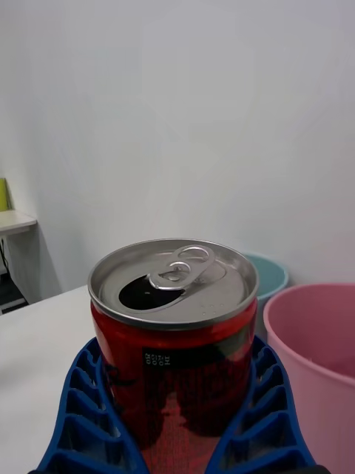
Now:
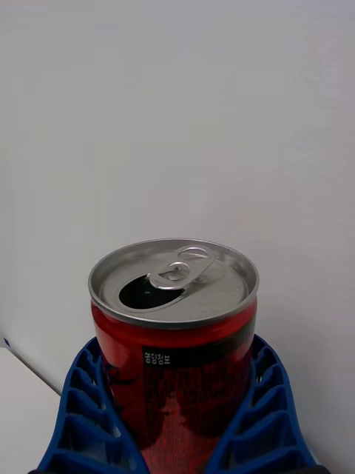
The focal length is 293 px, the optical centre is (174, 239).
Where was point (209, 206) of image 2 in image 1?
[239, 148]
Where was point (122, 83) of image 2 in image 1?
[202, 95]
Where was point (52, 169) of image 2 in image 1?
[160, 143]
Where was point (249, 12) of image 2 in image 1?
[253, 65]
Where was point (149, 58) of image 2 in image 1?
[214, 84]
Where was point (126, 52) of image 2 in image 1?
[205, 81]
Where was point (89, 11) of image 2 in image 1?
[189, 64]
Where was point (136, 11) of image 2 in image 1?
[210, 64]
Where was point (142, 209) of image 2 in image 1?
[207, 156]
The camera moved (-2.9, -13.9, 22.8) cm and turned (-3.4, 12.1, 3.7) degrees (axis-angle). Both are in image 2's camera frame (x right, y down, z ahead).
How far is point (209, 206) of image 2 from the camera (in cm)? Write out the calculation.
In image 1: (239, 148)
Lens distortion: small
With the camera's turn undone = (239, 148) rotated by (3.4, -12.1, -3.7) degrees = (170, 129)
Disparity in y = 129 − 206 = -77 px
Pixels from centre = 129 − 239 = -110 px
Depth = (focal length × move down − pixels from centre × move ahead) ÷ disparity = (293 × (-13.9) − (-110) × 22.8) ÷ (-77) = (-4072.7 − (-2508)) ÷ (-77) = -1564.7 ÷ (-77) = 20.3 cm
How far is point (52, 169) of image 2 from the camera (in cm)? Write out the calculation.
In image 1: (160, 143)
Lens distortion: small
With the camera's turn undone = (160, 143) rotated by (3.4, -12.1, -3.7) degrees = (88, 123)
Disparity in y = 123 − 169 = -46 px
Pixels from centre = 123 − 239 = -116 px
Depth = (focal length × move down − pixels from centre × move ahead) ÷ disparity = (293 × (-13.9) − (-116) × 22.8) ÷ (-46) = (-4072.7 − (-2644.8)) ÷ (-46) = -1427.9 ÷ (-46) = 31.0 cm
